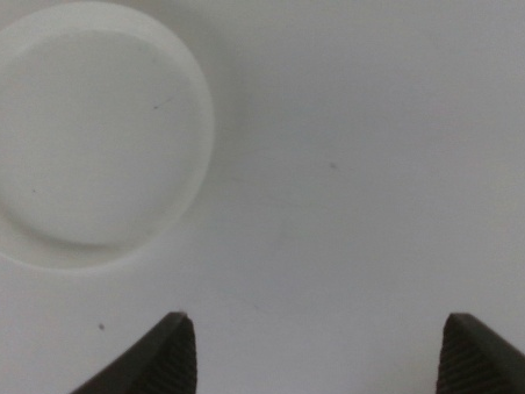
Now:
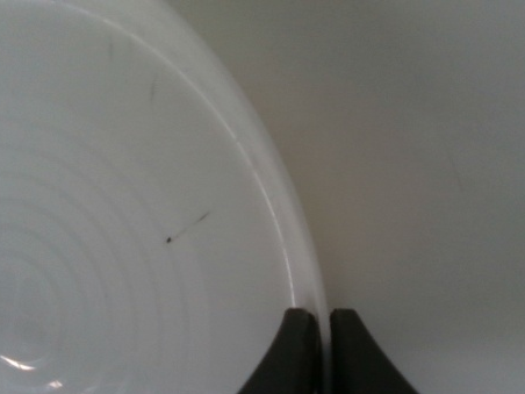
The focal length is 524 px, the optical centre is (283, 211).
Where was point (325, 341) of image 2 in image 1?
on the gripper
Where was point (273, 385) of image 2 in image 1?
on the gripper
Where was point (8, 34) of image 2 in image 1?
out of view
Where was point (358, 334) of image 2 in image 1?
on the gripper
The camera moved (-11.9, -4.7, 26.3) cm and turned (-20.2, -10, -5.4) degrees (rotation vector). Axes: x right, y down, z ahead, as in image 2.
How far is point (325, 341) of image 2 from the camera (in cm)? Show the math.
In image 1: it moves with the camera, so can't triangulate
Depth by eye ≈ 11.5 cm
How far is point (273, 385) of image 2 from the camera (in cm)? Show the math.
In image 1: it moves with the camera, so can't triangulate
Depth by eye ≈ 8.4 cm
